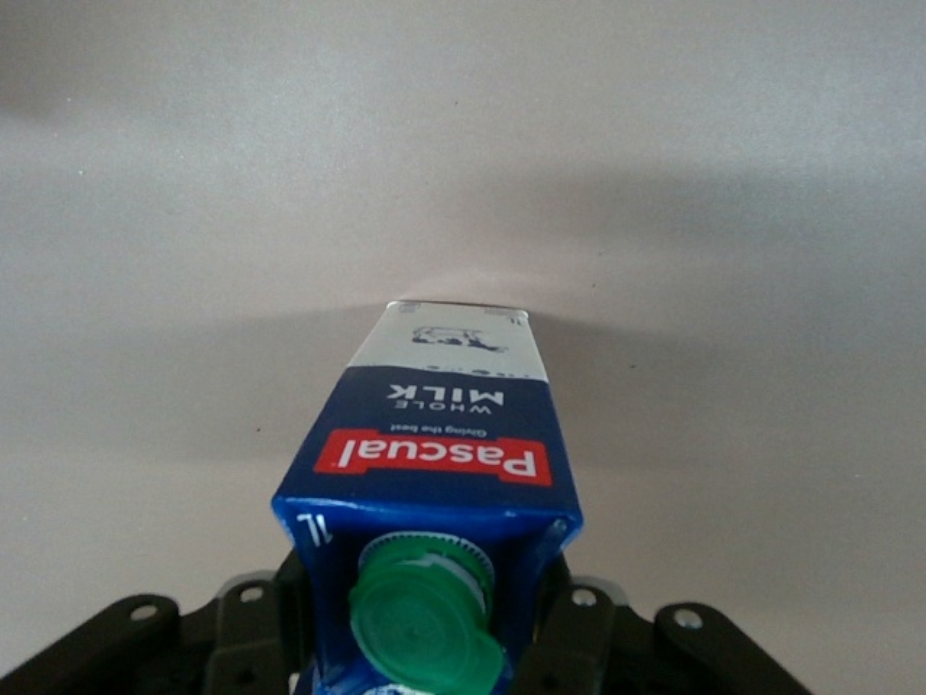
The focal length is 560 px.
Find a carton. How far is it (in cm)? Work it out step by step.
Position in the image: (426, 503)
Edge pixels: (288, 531), (569, 471)
Size in the image = √((569 − 288)² + (531 − 471)²) = 287 px
Real size ≈ 6.8 cm
Distance from the camera = focal length × real size / size in the image = 560 × 6.8 / 287 = 13.3 cm
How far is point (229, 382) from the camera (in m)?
0.32
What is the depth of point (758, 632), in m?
0.37
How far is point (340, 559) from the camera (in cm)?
12.7
